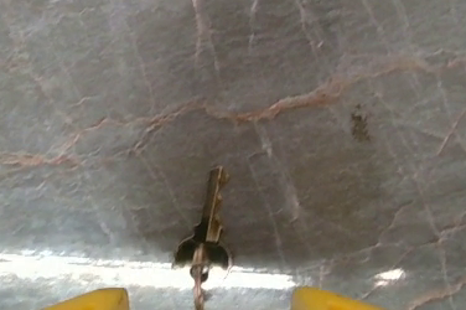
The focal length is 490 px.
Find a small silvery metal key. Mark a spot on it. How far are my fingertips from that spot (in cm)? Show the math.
Where the fingertips would meet: pixel (210, 309), depth ≈ 9.3 cm
Small silvery metal key: pixel (201, 252), depth ≈ 11.5 cm
Ahead = object depth - fingertip depth = 11.5 - 9.3 = 2.2 cm
Right of the fingertips ≈ -0.2 cm
Down from the fingertips ≈ -0.6 cm
Distance = sqrt(ahead^2 + right^2 + down^2) = sqrt(2.2^2 + (-0.2)^2 + (-0.6)^2) = 2.3 cm
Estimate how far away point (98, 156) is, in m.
0.113
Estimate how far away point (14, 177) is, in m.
0.117
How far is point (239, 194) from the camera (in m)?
0.111
